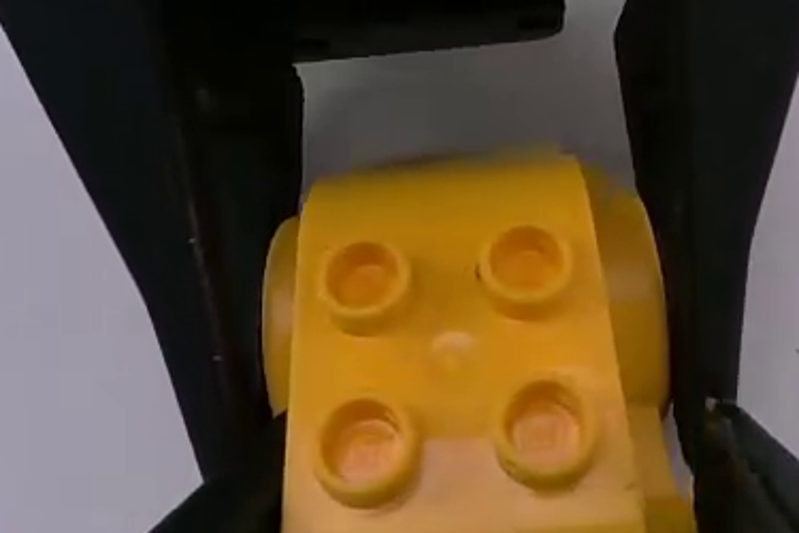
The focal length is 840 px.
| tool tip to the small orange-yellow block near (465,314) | 0.8 inches. |
